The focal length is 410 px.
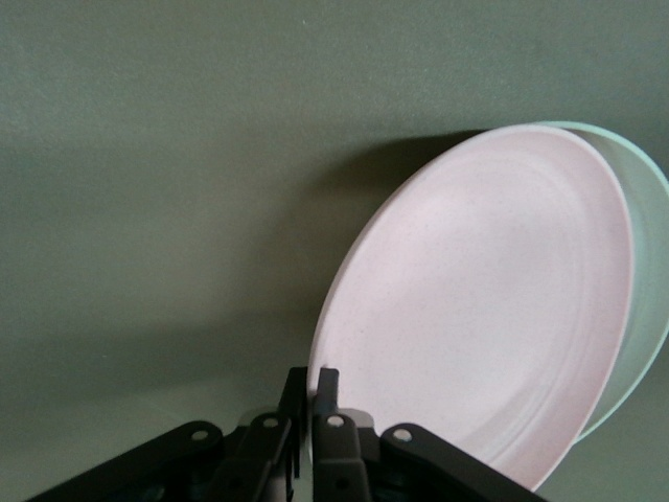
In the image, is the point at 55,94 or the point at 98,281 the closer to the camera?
the point at 55,94

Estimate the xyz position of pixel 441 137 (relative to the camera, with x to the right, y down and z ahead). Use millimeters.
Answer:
(50, -57, 194)

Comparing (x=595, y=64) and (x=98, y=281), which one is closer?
(x=98, y=281)

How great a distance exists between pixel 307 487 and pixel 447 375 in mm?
106

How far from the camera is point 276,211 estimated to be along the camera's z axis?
0.19 m

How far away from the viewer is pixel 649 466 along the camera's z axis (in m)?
0.31

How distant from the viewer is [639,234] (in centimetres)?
24.1

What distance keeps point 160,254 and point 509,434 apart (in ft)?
0.70

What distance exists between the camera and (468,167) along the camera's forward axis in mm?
181

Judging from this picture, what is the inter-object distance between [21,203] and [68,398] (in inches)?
3.68

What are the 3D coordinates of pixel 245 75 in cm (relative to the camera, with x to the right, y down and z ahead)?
(-3.8, -7.4, 16.6)

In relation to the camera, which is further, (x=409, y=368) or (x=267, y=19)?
(x=409, y=368)

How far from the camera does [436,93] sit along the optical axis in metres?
0.19

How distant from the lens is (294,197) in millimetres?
186

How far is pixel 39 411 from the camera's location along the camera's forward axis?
189 millimetres

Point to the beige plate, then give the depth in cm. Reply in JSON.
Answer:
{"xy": [649, 282], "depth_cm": 25.6}

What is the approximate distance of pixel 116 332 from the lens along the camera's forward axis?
0.19 metres

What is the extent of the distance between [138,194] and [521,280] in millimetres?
195

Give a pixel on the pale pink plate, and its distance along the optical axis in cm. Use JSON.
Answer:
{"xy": [491, 294], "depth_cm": 21.6}
